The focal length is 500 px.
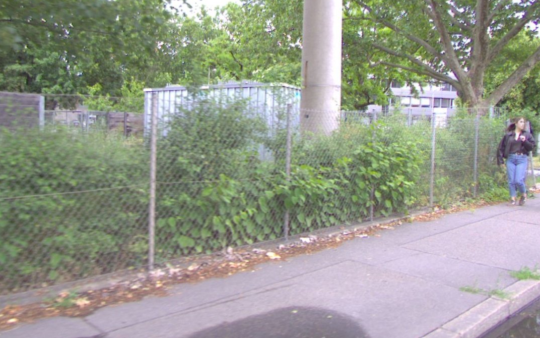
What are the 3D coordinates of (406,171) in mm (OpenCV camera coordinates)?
(2040, 18, 8126)

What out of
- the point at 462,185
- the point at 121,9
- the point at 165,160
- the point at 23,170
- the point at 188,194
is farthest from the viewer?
the point at 462,185

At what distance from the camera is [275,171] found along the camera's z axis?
6120 mm

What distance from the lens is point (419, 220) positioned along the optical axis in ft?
26.1

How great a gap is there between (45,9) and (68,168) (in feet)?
4.21

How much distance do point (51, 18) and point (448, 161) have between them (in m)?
8.17

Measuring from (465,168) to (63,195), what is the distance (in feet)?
28.2

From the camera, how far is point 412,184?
822cm

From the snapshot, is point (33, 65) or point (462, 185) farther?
point (33, 65)

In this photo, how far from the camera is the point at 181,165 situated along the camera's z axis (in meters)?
4.82

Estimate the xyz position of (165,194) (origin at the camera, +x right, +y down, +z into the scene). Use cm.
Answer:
(-106, 26, 502)

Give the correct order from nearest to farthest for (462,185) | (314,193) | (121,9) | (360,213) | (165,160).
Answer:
(121,9), (165,160), (314,193), (360,213), (462,185)

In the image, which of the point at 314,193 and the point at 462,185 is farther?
the point at 462,185

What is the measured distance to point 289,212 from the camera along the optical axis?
22.9 feet

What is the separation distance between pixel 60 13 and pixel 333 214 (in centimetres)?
450

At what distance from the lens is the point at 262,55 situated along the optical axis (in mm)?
25318

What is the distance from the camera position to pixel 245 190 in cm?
565

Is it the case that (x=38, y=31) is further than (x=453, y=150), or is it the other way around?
(x=453, y=150)

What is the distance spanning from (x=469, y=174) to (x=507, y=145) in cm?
86

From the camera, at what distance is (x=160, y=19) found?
4.69 m

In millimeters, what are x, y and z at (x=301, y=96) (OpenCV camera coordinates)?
(401, -907, 6591)

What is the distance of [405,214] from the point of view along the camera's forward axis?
8.21 meters

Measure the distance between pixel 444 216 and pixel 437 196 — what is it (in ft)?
3.24
